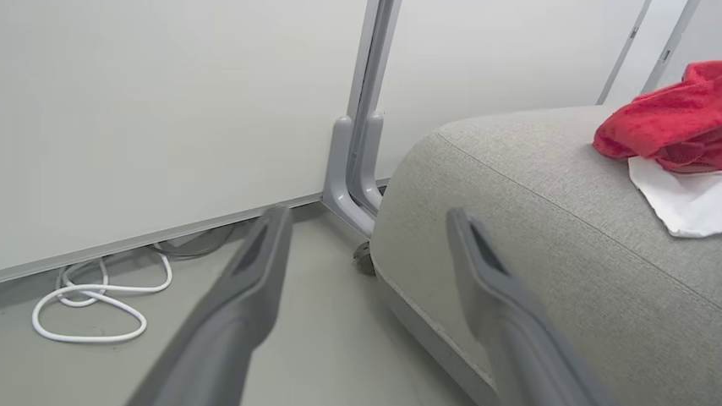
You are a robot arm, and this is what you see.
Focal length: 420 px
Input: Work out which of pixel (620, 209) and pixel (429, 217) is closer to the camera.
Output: pixel (620, 209)
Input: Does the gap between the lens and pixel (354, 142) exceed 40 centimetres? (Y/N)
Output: Y
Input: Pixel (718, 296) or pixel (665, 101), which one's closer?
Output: pixel (718, 296)
